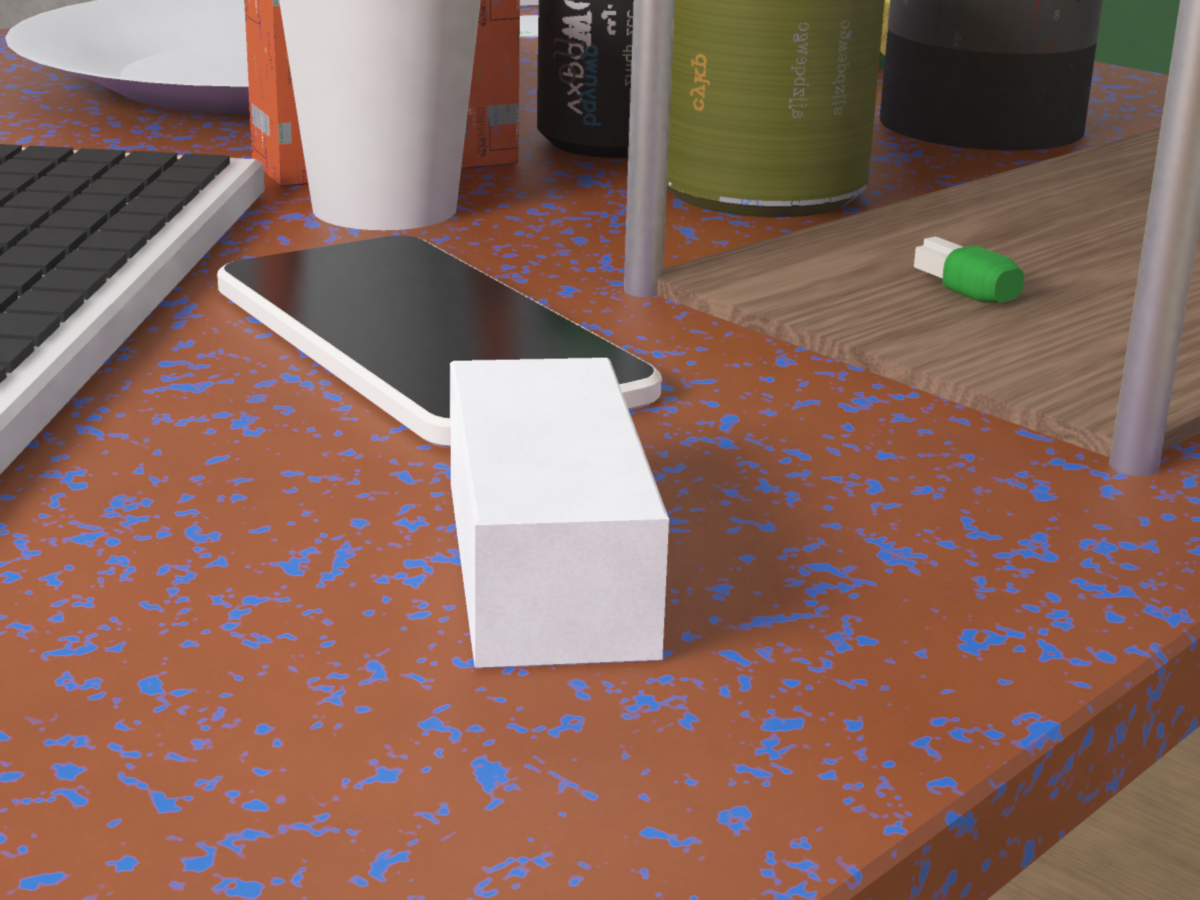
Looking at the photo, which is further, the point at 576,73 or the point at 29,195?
the point at 576,73

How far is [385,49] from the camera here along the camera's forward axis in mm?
600

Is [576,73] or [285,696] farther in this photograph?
[576,73]

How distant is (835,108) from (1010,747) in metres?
0.347

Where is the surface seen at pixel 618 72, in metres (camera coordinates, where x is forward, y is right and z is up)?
(0.709, 0.007, 0.146)

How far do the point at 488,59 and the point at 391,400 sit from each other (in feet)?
0.841

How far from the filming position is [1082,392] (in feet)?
1.630

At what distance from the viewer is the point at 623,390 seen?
485mm

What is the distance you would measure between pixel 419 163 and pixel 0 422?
22.2 cm

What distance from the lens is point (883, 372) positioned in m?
0.518

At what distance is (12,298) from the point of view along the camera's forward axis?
51.2 centimetres

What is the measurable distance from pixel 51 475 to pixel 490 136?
307 millimetres

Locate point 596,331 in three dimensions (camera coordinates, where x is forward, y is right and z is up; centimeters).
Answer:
(54.6, -0.1, 3.5)

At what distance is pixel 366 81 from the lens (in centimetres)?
60.5

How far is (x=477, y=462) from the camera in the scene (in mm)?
376

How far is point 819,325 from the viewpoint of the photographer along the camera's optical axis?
540 millimetres

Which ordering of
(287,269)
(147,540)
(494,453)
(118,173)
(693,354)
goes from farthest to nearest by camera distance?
(118,173)
(287,269)
(693,354)
(147,540)
(494,453)

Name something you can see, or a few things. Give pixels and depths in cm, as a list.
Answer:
- box (555,515): 35.5 cm
- plug (971,270): 55.8 cm
